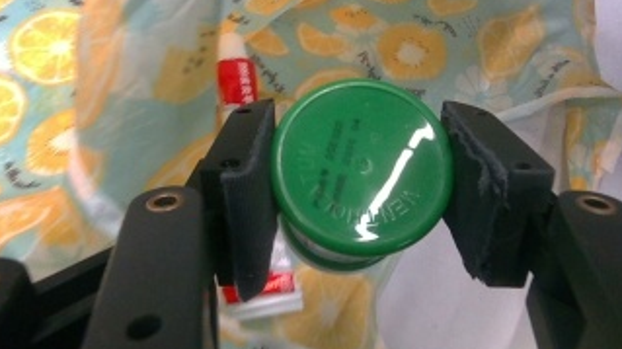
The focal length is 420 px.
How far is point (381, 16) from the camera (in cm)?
27.7
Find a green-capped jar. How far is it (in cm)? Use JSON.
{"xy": [361, 174], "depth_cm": 9.9}
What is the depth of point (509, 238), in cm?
8.4
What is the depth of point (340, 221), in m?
0.094
